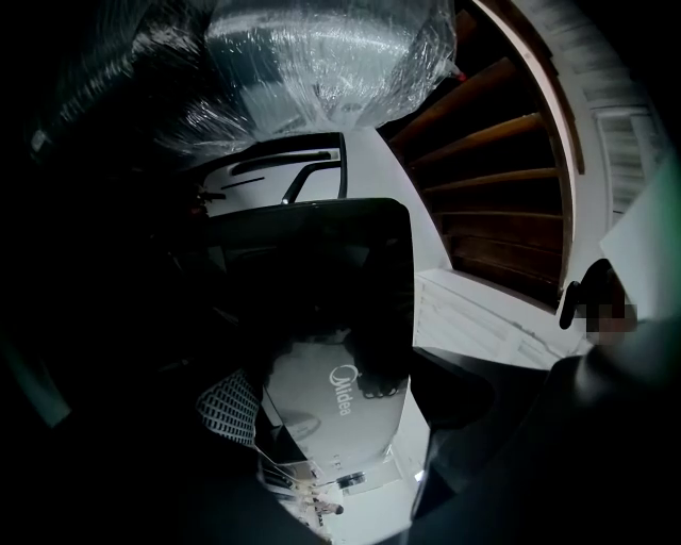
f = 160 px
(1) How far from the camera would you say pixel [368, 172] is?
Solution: 1.32 m
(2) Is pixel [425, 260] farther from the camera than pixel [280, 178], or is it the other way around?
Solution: Pixel [425, 260]
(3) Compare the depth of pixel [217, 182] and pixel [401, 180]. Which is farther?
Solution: Pixel [401, 180]
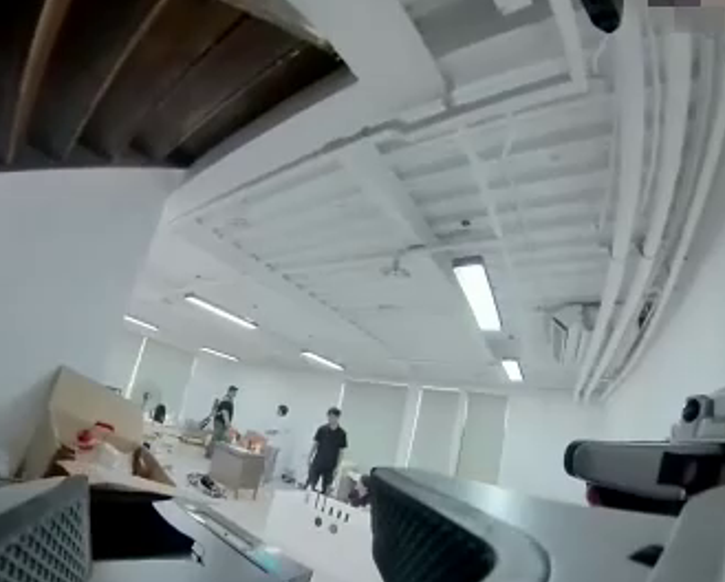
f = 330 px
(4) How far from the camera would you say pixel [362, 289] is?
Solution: 3.44 m
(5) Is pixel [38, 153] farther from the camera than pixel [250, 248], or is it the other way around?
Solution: Pixel [250, 248]
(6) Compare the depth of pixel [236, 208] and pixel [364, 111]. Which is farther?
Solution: Pixel [236, 208]
